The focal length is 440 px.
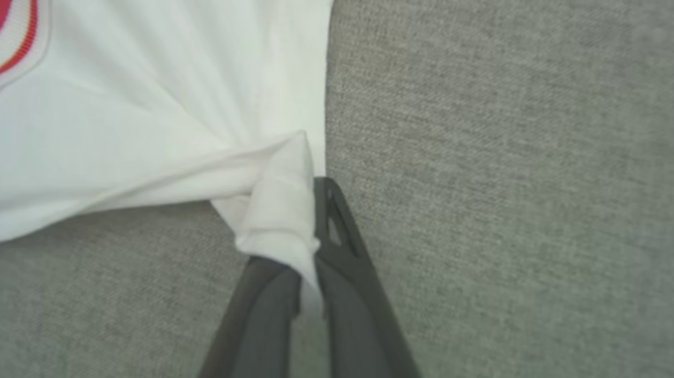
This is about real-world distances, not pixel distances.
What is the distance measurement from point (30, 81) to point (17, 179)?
1.06 inches

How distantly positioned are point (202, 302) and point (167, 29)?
7.2 cm

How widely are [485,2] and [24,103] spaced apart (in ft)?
0.41

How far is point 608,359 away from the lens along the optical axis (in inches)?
4.16

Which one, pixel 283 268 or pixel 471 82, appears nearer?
pixel 283 268

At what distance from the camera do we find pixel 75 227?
114 millimetres

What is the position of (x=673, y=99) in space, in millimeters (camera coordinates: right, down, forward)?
(83, -22, 112)

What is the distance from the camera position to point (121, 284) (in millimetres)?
112

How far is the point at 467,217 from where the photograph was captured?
0.359 feet

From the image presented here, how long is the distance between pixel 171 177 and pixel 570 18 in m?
0.11

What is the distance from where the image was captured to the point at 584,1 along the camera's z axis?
4.58 inches

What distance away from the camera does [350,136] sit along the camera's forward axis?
0.370 feet

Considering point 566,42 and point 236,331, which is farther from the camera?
point 566,42

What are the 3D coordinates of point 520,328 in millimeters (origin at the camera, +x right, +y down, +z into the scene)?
(41, 31, 107)

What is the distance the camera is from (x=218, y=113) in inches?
4.16

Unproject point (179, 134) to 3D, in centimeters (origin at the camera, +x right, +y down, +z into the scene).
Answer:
(-3.9, -1.3, 10.5)

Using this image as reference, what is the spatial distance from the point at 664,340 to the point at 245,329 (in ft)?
0.32

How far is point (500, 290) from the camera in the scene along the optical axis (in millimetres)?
107

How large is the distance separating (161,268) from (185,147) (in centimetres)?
3.3

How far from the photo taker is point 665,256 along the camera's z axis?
108mm
